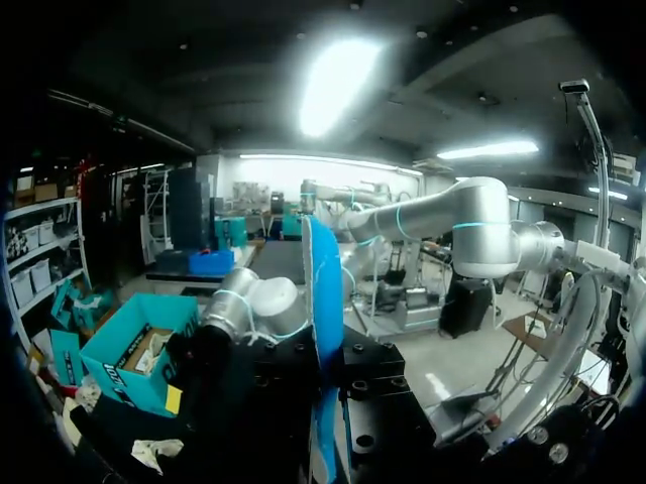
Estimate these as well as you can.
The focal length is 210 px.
estimated depth of the surface at column 405, row 170 = 583 centimetres
the surface at column 482, row 105 or the surface at column 410, row 151 nearer camera = the surface at column 482, row 105
the surface at column 274, row 186 z-depth = 574 centimetres
the surface at column 236, row 197 depth (from camera) = 576 centimetres
the surface at column 401, row 165 camera range = 553 centimetres
depth reading for the surface at column 239, row 137 = 504 centimetres
